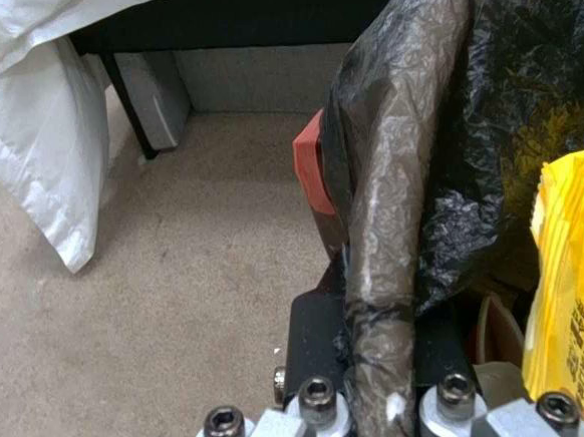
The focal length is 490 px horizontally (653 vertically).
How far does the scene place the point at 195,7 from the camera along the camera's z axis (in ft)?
2.22

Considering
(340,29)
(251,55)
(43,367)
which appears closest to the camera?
(340,29)

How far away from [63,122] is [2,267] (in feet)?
0.86

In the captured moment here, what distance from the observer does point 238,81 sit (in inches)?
35.13

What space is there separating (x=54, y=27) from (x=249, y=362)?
0.41 m

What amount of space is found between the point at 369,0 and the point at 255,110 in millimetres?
379

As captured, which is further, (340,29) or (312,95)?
(312,95)

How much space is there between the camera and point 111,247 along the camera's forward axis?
0.83 metres

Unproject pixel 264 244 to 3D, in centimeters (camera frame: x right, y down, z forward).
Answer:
(-4.0, 2.9, 75.2)

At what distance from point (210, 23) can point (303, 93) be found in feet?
0.74

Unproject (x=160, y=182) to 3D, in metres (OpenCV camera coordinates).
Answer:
(-0.230, -0.047, 0.884)

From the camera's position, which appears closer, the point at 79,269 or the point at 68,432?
the point at 68,432

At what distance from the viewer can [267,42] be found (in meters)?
0.68

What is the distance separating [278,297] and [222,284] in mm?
92

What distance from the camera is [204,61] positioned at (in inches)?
35.10

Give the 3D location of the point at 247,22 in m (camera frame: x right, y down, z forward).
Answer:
(-0.058, -0.196, 0.665)

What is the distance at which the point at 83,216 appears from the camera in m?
0.78

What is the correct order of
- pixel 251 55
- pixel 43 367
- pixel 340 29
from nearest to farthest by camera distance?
pixel 340 29
pixel 43 367
pixel 251 55

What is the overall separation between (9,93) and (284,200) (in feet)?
1.30

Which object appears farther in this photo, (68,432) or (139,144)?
(139,144)

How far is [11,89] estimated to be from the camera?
2.253 ft

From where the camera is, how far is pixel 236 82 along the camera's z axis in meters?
0.90

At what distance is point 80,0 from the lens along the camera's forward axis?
0.65 metres
